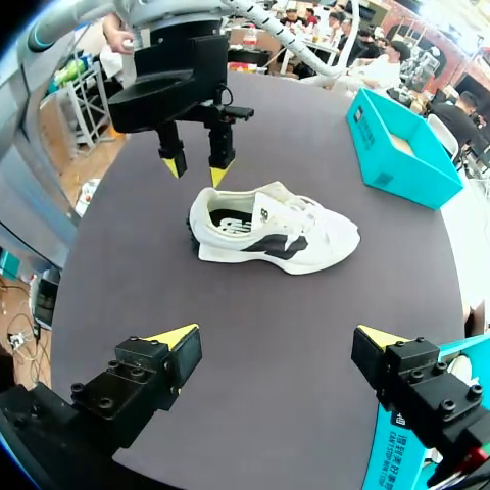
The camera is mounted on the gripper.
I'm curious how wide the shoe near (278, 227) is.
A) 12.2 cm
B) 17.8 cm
A
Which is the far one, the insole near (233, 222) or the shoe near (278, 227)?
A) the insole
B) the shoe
A
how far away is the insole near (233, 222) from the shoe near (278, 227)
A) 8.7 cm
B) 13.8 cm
A
